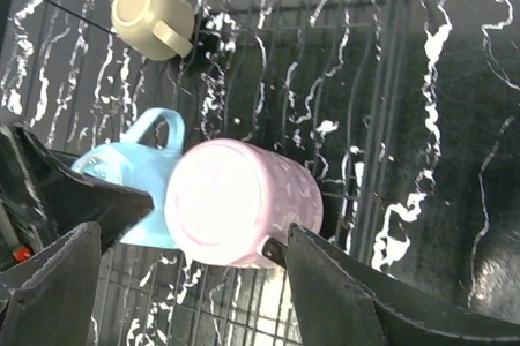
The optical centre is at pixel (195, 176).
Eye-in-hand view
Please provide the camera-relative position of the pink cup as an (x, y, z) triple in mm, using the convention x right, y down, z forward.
(27, 11, 285)
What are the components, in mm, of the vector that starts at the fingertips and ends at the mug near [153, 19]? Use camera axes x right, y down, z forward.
(-34, -154, 235)
